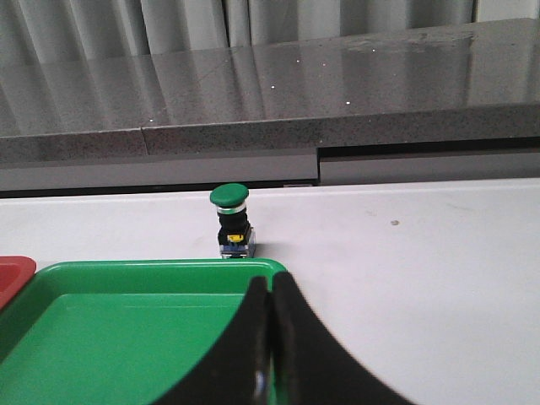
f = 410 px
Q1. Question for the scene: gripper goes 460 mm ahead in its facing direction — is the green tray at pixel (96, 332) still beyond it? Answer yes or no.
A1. no

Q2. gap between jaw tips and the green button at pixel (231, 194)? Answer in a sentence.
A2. The gap from the gripper tips to the green button at pixel (231, 194) is around 287 mm.

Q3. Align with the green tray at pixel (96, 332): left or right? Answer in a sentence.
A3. Relative to the gripper, the green tray at pixel (96, 332) is on the left.

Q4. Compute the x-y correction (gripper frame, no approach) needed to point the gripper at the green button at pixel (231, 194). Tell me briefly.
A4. You'd move 39 mm left and 71 mm down.

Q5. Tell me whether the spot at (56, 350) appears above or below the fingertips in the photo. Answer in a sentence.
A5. The spot at (56, 350) appears below the fingertips in the photo.

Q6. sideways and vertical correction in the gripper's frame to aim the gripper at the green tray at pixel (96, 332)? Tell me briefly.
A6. Shift 152 mm left and 169 mm down.

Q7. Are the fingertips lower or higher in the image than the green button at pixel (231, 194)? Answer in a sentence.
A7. The fingertips are lower in the image.

